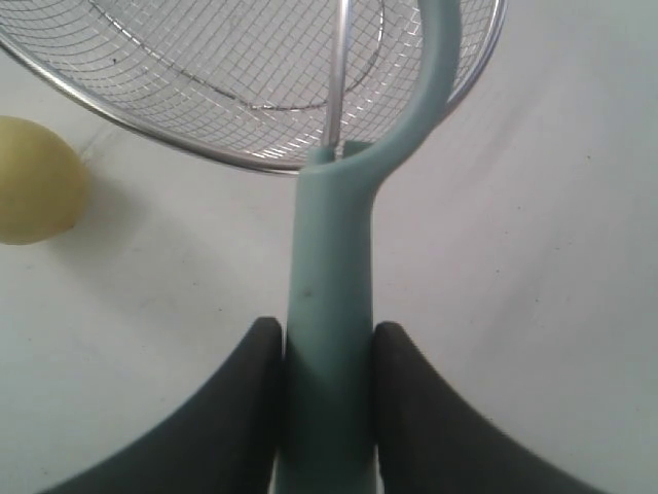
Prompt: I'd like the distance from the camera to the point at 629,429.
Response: around 27.6 centimeters

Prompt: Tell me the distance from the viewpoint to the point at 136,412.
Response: around 26.3 centimeters

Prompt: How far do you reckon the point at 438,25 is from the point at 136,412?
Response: around 23.8 centimeters

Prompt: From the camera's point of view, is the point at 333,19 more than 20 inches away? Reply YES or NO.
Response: NO

